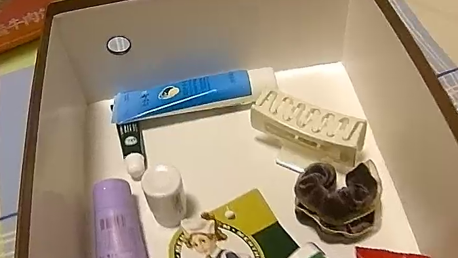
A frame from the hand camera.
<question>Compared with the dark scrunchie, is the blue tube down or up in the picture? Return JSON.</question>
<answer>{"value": "up"}</answer>
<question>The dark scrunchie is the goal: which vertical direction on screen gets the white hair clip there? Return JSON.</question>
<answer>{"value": "down"}</answer>
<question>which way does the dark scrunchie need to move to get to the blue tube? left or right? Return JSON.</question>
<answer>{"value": "left"}</answer>
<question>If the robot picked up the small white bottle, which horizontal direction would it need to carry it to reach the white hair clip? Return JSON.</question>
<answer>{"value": "right"}</answer>
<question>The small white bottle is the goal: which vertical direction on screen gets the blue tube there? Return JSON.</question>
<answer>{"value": "down"}</answer>
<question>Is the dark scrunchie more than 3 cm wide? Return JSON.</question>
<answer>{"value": true}</answer>
